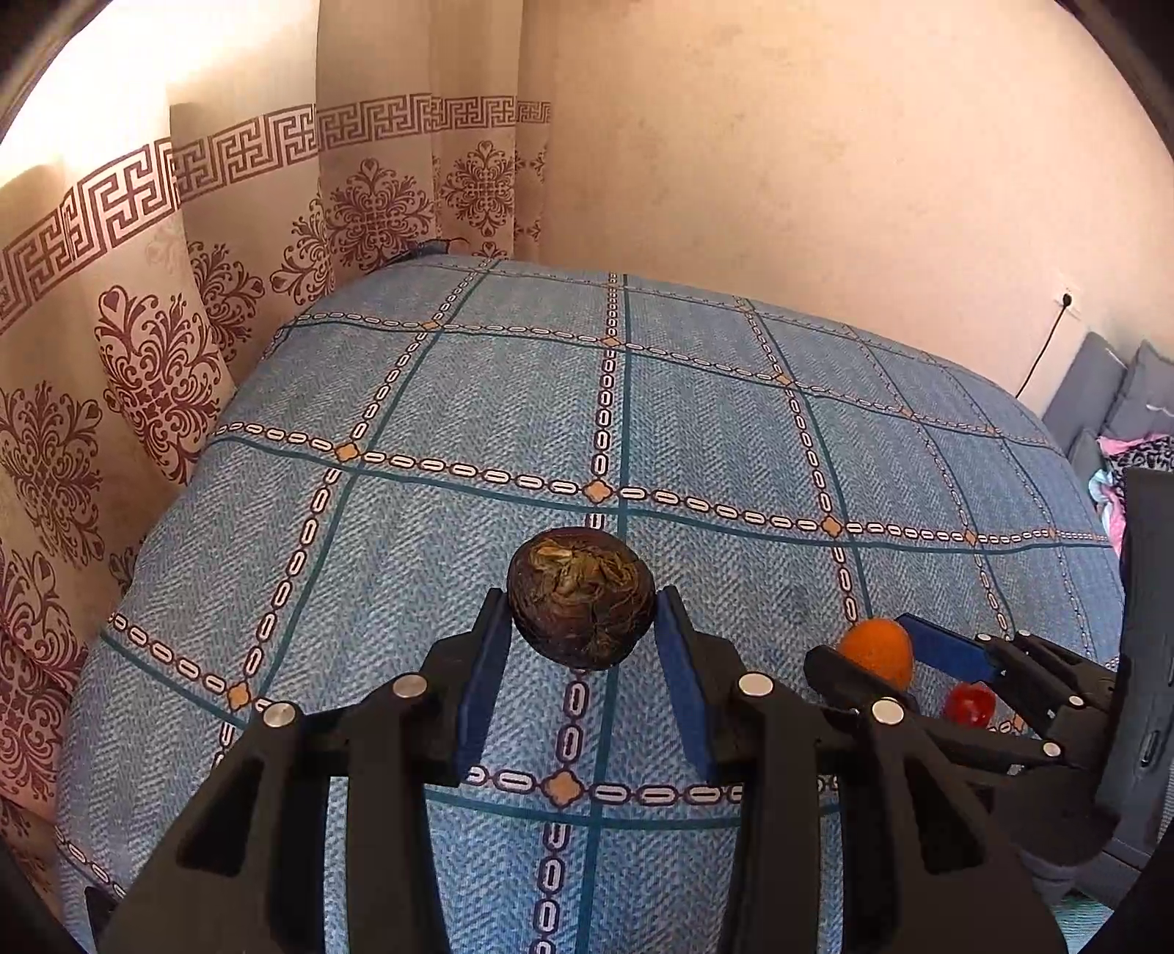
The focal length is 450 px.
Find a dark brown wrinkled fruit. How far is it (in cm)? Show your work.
Pixel: (580, 594)
Edge pixels: (518, 550), (638, 640)
Size in the image = √((638 - 518)² + (640 - 550)²) = 150 px
True size ≈ 4.0 cm
Distance from the camera = focal length · true size / size in the image = 450 · 4.0 / 150 = 12.0 cm
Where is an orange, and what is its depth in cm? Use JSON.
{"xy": [878, 647], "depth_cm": 14.4}
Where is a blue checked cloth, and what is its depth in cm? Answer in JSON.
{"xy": [813, 475], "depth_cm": 23.9}
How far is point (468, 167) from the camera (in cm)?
50.4
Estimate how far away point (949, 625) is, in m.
0.18
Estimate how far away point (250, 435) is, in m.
0.20
